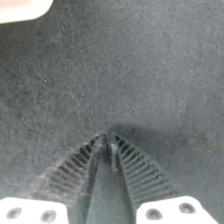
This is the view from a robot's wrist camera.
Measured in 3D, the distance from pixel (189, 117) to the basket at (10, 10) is 5.1 inches.
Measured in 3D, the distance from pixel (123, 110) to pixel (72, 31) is 2.4 inches.
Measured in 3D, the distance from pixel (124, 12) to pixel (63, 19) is 1.6 inches.
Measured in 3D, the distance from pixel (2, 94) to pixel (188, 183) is 5.2 inches.
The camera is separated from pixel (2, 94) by 5.3 inches.
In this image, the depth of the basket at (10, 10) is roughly 4.9 inches.
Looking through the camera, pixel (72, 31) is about 5.4 inches away.
